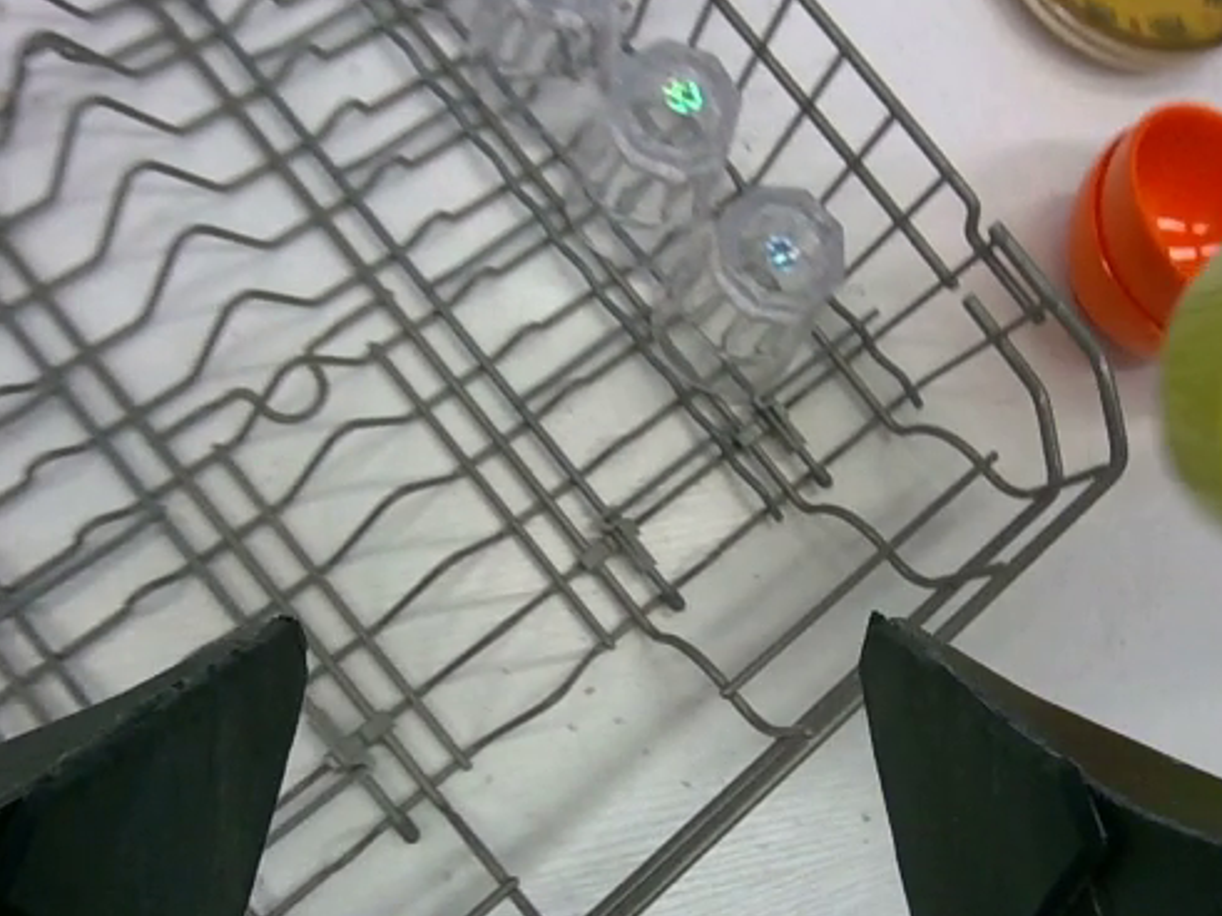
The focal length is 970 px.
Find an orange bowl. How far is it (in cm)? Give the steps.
Pixel: (1101, 294)
Edges: (1086, 178), (1128, 353)
Apparent span = √((1128 - 1086)² + (353 - 178)²) = 180 px
Real span ≈ 7.5 cm
Depth = focal length · real span / apparent span = 970 · 7.5 / 180 = 40.4 cm
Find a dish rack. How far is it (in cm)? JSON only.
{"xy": [222, 319], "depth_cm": 34.6}
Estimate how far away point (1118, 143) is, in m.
0.40
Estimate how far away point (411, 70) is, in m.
0.40
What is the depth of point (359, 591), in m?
0.36
